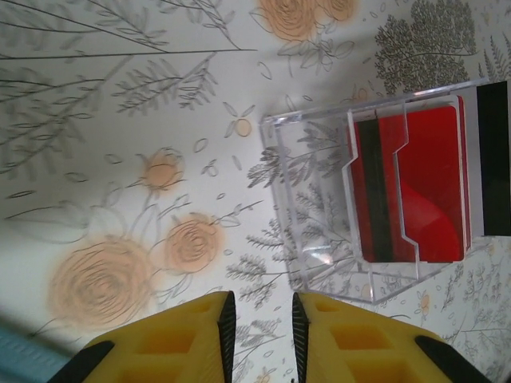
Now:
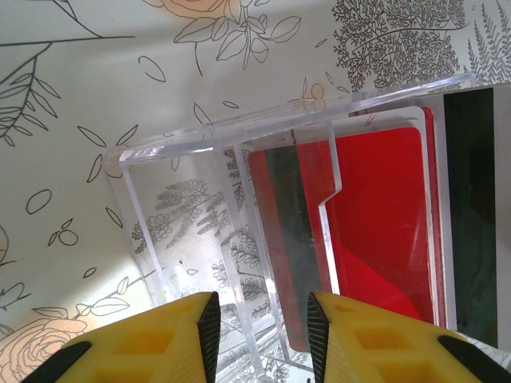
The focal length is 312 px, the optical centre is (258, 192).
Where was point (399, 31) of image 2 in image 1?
[423, 54]
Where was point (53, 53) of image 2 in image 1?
[216, 57]
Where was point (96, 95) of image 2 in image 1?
[234, 84]
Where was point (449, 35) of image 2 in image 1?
[463, 59]
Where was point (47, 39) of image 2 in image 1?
[213, 49]
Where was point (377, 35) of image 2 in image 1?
[406, 57]
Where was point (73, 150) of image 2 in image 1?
[220, 116]
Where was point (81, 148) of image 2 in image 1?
[224, 115]
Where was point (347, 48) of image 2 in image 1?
[384, 65]
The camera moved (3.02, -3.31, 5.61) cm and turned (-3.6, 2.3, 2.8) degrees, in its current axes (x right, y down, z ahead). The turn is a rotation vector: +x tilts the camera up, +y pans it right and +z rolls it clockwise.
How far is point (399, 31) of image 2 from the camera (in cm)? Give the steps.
Same point in image 1: (423, 54)
Lens distortion: small
Corrected for the turn = (423, 54) rotated by (3.6, -2.3, -2.8) degrees = (405, 25)
Disparity in x = 405 - 399 = 6 px, too small to triangulate
Depth by eye ≈ 18.9 cm
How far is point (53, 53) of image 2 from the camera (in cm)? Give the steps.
Same point in image 1: (216, 57)
Lens distortion: small
Corrected for the turn = (216, 57) rotated by (3.6, -2.3, -2.8) degrees = (194, 35)
Disparity in x = 194 - 53 = 141 px
Pixels from centre = 194 - 258 = -64 px
Depth = (focal length · move right - pixels from centre · move ahead) / disparity = (312 · 3.02 - (-64) · 5.61) / 141 = (942.24 - (-359.04)) / 141 = 1301.28 / 141 = 9.2 cm
